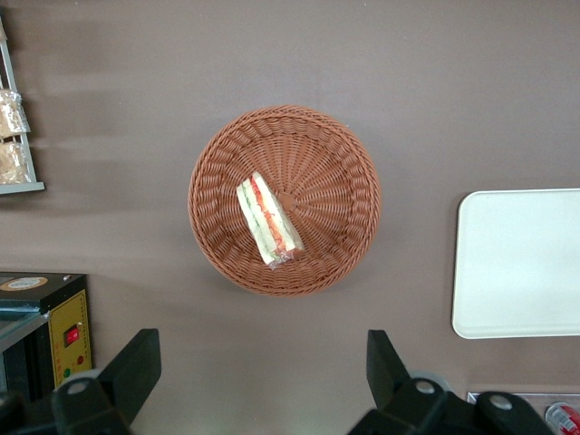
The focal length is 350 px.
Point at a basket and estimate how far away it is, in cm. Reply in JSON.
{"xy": [334, 173], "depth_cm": 56.8}
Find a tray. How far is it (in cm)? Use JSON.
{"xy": [520, 263], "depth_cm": 60.8}
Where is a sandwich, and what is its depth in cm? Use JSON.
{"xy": [269, 222], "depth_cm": 49.8}
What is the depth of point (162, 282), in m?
0.62
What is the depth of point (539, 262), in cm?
60.8
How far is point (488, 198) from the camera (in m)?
0.59
